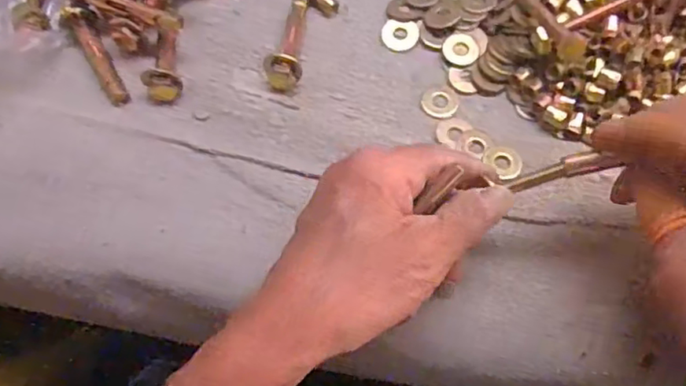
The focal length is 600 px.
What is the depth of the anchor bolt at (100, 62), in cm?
32.1
